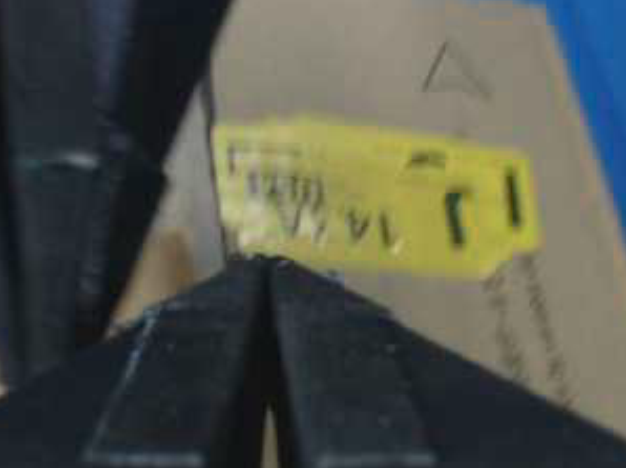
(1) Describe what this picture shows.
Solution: Black gripper fingers are close to a brown cardboard-like surface with a yellow printed label on it, and something blue is visible at the upper right.
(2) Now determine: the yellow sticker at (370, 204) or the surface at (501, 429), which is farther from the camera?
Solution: yellow sticker at (370, 204)
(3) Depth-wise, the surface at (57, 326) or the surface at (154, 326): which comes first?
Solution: surface at (154, 326)
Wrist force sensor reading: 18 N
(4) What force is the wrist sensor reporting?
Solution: The wrist force sensor is reporting 18 N.
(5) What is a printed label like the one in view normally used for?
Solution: Identifying or marking an item
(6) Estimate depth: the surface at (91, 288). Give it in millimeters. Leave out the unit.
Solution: 152
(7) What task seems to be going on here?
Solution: Possibly handling a labelled cardboard box
